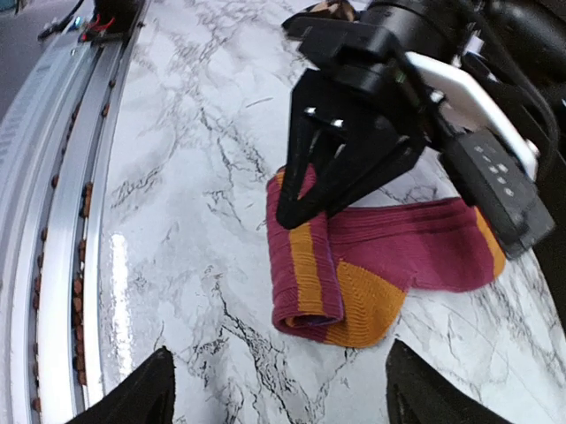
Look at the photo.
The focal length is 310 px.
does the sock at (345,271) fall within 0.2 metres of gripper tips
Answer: yes
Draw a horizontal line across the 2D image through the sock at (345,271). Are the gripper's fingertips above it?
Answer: no
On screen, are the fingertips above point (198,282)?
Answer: no
